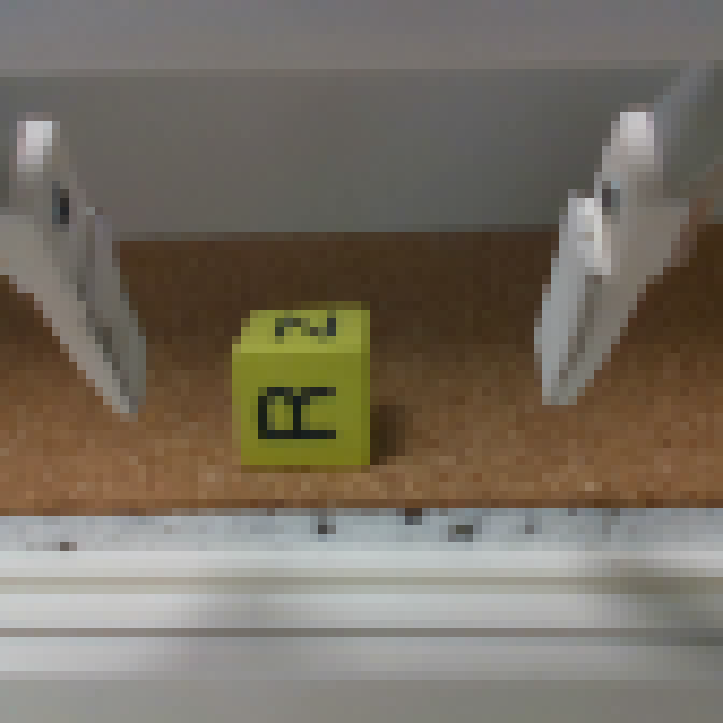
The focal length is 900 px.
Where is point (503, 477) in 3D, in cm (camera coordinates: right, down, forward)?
(3.4, 2.9, 23.1)

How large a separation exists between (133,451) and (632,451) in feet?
0.445

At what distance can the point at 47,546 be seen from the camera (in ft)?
0.740

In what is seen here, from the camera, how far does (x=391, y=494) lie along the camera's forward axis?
226 millimetres

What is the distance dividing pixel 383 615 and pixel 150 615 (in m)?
0.051

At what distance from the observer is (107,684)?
0.181 meters

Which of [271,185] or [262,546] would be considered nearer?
[262,546]

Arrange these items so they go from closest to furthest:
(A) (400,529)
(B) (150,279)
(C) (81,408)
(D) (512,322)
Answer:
(A) (400,529), (C) (81,408), (D) (512,322), (B) (150,279)

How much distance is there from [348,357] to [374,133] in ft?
0.935

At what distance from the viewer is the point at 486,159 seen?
488 millimetres

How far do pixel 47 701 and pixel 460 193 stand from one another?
37.2cm

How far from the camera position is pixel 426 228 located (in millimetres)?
501

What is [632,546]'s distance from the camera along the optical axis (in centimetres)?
21.9

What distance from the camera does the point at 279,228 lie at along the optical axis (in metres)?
0.508

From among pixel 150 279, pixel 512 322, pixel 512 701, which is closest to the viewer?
pixel 512 701

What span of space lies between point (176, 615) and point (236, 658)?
0.021 m

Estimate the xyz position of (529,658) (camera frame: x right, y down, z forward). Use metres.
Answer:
(0.032, 0.059, 0.182)

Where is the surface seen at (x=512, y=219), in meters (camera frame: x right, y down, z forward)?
(0.078, -0.079, 0.498)

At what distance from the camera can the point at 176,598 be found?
20.5 cm

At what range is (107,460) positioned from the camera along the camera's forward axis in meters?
0.248

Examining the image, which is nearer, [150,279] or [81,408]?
[81,408]

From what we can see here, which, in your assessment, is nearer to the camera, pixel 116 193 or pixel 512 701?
pixel 512 701

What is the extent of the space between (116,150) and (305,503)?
0.325m
